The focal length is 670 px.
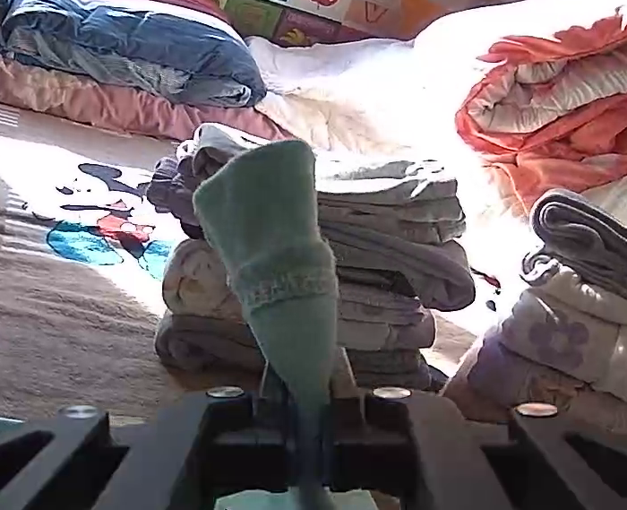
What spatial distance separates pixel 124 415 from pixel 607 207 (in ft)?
2.508

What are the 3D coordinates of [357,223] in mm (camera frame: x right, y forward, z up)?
(37, 555, 26)

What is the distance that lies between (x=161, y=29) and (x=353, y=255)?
92.8 cm

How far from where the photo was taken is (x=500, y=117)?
1.008m

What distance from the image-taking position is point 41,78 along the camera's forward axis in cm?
116.3

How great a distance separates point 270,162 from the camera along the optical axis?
0.118 m

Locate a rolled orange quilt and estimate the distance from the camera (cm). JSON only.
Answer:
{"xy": [612, 77], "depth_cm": 96.1}

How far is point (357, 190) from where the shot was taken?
560mm

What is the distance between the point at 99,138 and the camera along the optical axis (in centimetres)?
114.5

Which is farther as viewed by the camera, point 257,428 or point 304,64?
point 304,64

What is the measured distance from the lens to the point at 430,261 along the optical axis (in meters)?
0.565

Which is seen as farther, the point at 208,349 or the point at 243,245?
the point at 208,349

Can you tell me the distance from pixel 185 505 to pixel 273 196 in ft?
0.193

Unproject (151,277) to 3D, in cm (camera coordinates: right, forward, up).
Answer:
(-17.3, 70.2, -2.5)

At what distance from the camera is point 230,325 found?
1.826 ft

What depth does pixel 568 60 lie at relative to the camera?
38.89 inches

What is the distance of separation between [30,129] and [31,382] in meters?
0.717

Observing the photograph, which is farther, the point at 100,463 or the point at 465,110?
the point at 465,110
